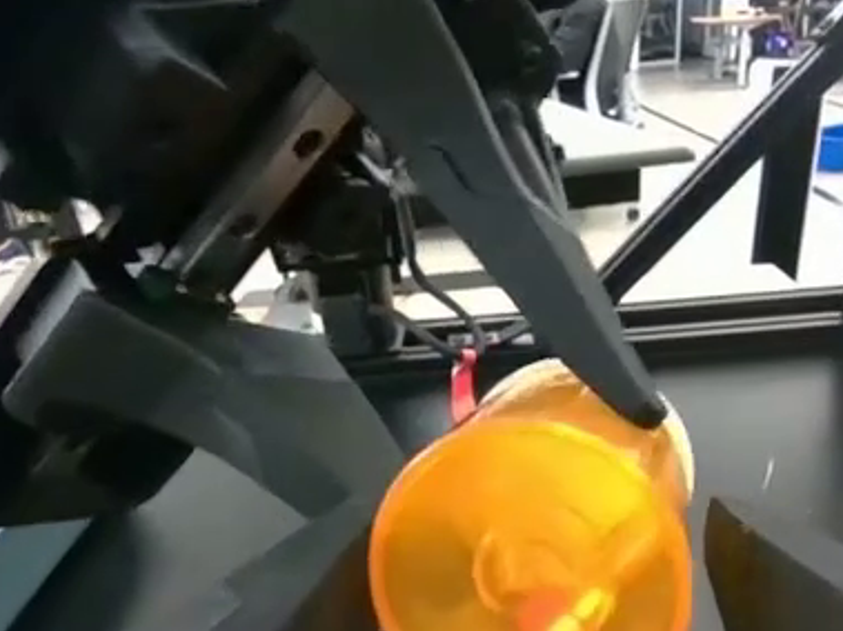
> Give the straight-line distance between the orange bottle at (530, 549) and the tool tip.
Something like 27mm.
